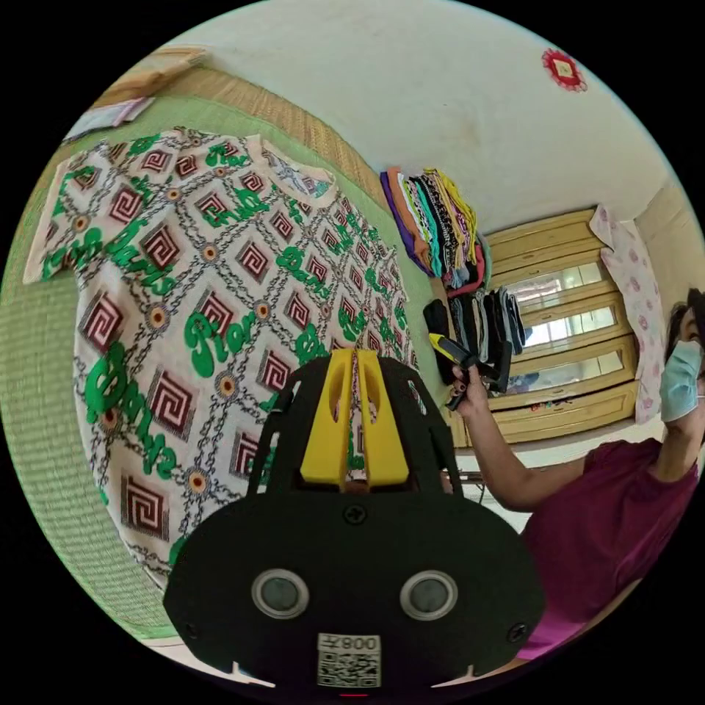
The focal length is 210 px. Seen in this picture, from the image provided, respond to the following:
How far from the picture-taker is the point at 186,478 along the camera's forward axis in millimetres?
146

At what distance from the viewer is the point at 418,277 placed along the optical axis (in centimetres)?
96.2

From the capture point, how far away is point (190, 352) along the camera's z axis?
0.599 feet

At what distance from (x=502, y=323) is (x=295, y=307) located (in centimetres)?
159.5

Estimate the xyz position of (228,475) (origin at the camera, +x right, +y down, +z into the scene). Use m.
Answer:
(-0.142, 0.130, 0.183)

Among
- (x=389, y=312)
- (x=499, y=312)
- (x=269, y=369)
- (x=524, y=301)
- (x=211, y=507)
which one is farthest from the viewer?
(x=524, y=301)

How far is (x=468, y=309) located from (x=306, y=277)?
1.495m

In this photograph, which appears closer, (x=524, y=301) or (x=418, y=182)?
(x=418, y=182)

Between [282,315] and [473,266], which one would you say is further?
[473,266]

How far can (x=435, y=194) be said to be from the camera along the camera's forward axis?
78.5 centimetres

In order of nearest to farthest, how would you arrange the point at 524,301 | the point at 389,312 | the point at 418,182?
the point at 389,312 → the point at 418,182 → the point at 524,301

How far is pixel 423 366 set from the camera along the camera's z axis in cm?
70.5

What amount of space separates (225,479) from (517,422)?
8.155 feet

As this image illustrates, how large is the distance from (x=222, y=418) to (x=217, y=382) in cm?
4.1

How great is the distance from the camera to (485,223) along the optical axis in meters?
1.523

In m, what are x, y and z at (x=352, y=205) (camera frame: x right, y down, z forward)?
(-0.008, -0.490, 0.555)

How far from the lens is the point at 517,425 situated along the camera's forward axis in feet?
5.685

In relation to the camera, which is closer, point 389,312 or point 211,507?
point 211,507

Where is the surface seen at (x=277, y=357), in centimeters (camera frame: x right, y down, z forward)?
(-10.7, -0.2, 27.3)

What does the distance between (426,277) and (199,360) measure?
1.191 metres

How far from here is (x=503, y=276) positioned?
5.437 ft

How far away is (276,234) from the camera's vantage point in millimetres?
305

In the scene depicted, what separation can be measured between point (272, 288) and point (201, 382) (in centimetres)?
17.0
